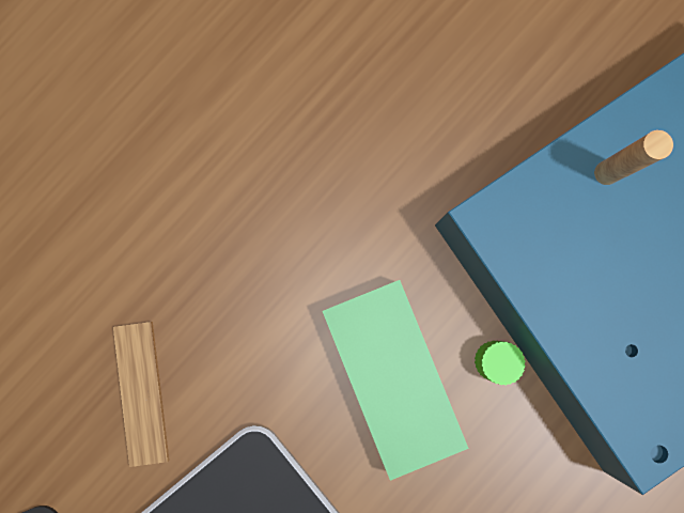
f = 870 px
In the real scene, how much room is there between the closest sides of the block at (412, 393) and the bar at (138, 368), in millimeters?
around 76mm
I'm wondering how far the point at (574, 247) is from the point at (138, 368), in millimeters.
around 192mm
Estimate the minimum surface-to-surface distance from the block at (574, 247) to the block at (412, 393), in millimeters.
around 28mm
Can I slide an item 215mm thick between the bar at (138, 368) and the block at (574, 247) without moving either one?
no
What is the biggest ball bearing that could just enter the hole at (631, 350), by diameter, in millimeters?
around 5mm
